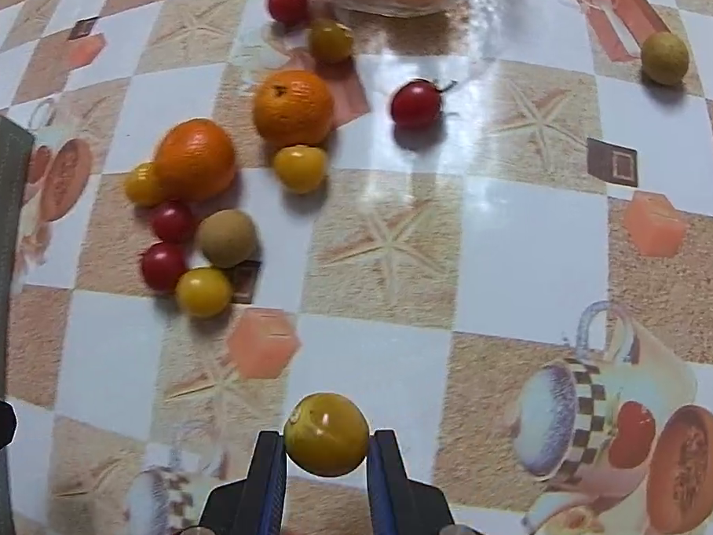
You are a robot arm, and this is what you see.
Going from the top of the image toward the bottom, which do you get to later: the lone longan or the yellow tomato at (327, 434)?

The yellow tomato.

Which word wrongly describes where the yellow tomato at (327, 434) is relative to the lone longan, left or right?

Right.

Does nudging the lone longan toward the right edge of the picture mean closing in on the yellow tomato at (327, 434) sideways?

No.

